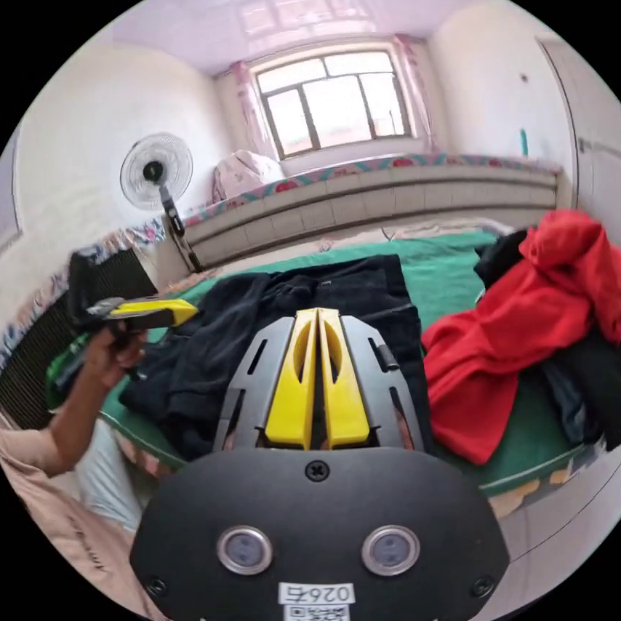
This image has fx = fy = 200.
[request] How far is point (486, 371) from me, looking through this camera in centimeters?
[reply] 22 cm
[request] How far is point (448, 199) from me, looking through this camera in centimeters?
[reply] 133 cm
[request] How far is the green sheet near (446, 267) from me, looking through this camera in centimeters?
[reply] 55 cm
